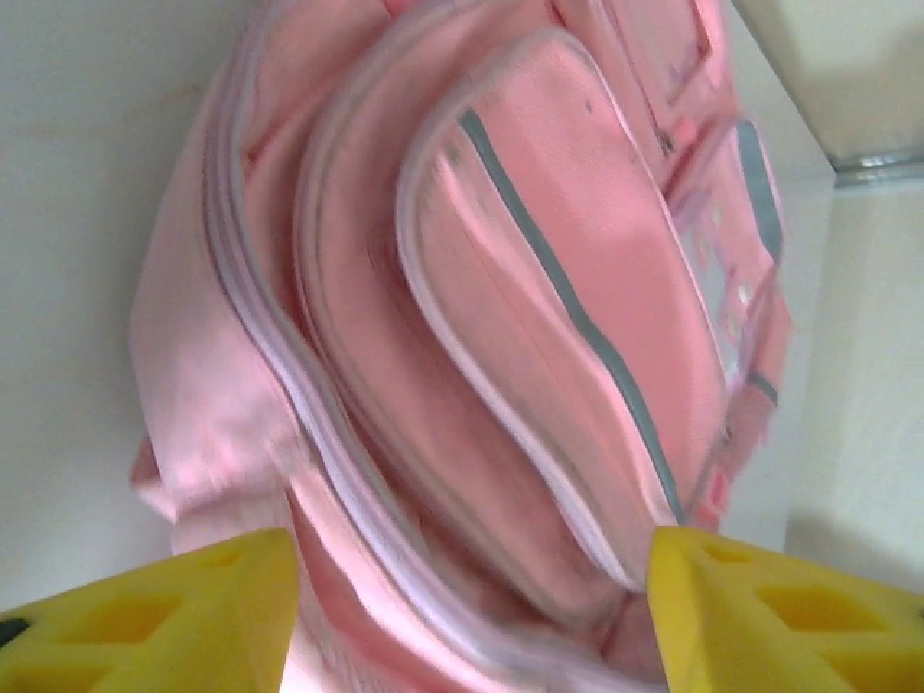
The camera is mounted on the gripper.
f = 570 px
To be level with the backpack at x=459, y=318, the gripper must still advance 9.7 cm.
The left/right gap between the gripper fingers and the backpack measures 0.4 cm to the left.
